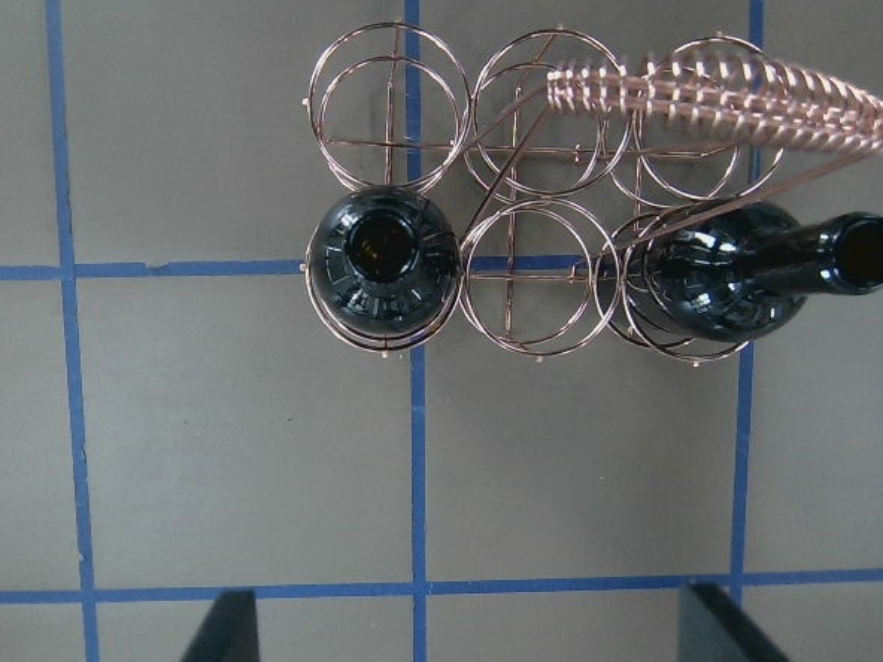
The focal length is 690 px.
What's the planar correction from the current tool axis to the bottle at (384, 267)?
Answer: Left: 2.2 centimeters; up: 7.8 centimeters.
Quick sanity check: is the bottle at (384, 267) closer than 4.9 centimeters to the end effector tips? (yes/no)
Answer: No.
